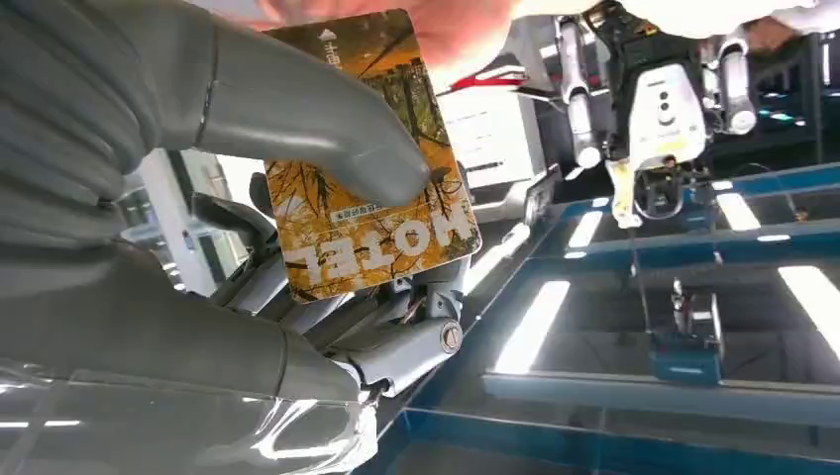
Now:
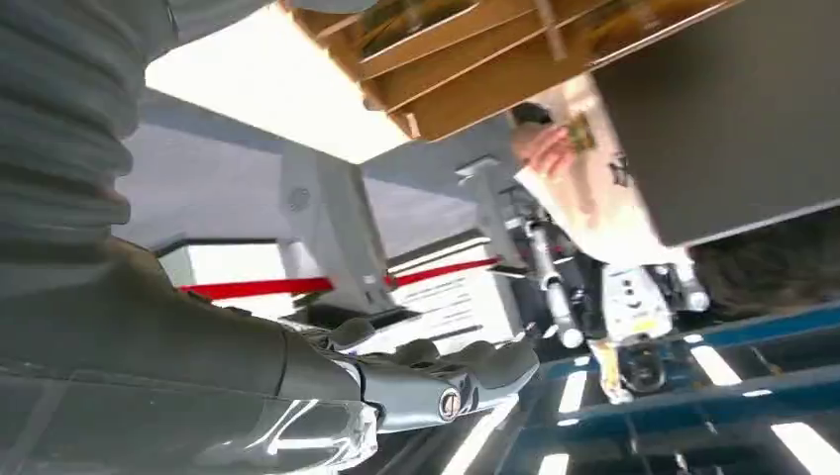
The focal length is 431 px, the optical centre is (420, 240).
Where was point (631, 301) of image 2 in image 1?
[663, 117]
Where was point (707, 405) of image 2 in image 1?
[719, 246]
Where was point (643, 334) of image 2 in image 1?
[668, 157]
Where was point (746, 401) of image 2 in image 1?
[759, 245]
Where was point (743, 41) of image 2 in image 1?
out of view
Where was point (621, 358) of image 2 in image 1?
[639, 183]
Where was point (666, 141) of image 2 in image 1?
out of view
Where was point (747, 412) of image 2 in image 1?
[757, 255]
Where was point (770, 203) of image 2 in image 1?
out of view
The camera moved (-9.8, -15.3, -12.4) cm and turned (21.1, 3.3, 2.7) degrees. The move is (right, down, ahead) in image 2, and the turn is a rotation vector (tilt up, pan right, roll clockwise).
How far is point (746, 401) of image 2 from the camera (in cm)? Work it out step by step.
In image 1: (759, 245)
Lens distortion: small
Corrected for the turn = (759, 245) rotated by (-21.1, -3.3, -2.7) degrees = (745, 392)
Shift in y = 392 - 401 = -9 px, too small to triangulate
Depth by eye ≈ 356.7 cm
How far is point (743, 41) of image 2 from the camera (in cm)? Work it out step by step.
In image 1: out of view, so can't triangulate
Depth by eye ≈ 24.2 cm
